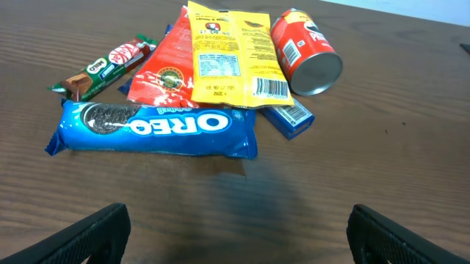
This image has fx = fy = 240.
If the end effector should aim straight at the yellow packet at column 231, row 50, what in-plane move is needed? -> left 0.2 in / up 1.5 in
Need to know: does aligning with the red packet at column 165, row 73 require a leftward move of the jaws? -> yes
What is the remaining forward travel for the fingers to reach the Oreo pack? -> 4.7 in
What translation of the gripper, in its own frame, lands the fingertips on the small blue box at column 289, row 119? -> right 2.3 in / down 1.2 in / forward 6.7 in
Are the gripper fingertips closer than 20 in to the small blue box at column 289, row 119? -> yes
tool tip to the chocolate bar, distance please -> 10.1 in
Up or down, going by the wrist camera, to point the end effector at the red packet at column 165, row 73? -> up
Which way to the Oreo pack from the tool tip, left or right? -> left
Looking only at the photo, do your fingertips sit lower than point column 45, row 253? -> no
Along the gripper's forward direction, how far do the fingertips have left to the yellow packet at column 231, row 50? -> 8.1 in
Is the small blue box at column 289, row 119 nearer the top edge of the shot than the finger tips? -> yes
